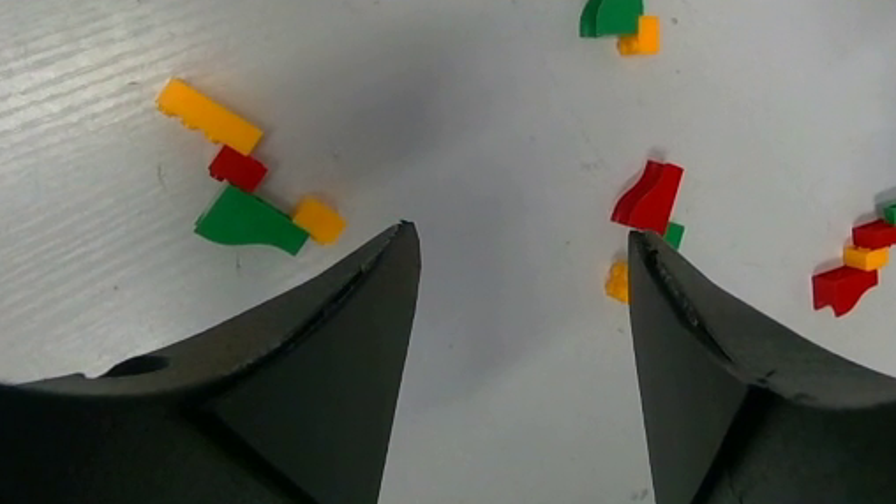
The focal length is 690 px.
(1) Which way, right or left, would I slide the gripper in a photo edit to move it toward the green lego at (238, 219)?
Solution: Left
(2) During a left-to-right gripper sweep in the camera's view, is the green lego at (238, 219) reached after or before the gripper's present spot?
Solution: Before
